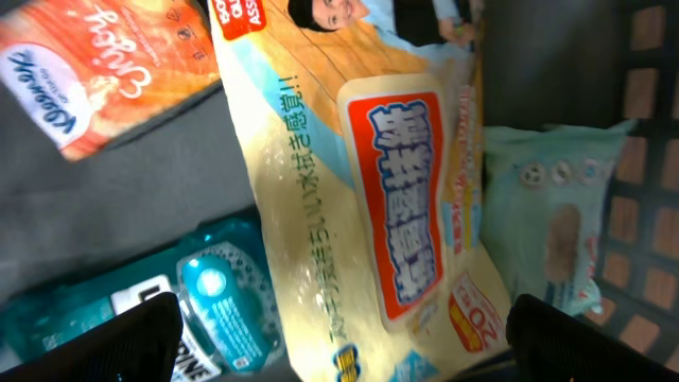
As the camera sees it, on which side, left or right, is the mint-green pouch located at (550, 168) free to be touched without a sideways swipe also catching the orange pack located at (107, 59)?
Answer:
Right
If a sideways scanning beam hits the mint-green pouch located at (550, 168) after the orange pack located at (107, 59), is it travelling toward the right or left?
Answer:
Right
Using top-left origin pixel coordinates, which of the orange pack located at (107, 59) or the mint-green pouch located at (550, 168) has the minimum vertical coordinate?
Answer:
The orange pack
